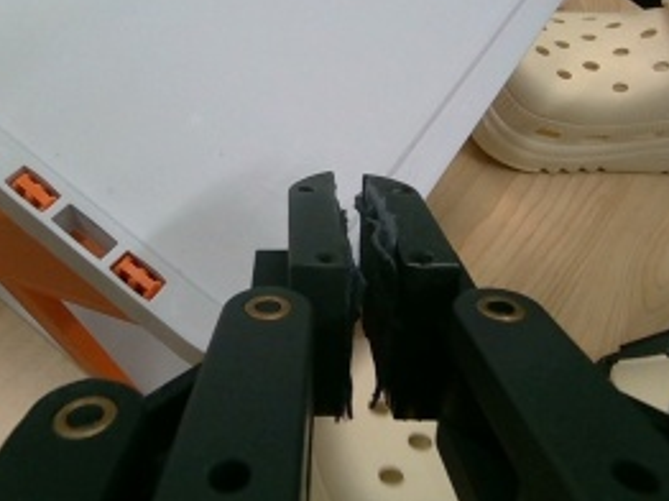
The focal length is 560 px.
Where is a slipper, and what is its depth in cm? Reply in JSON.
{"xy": [642, 93], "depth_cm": 32.5}
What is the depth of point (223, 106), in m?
0.159
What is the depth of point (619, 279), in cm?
34.5
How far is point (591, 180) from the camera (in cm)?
37.9
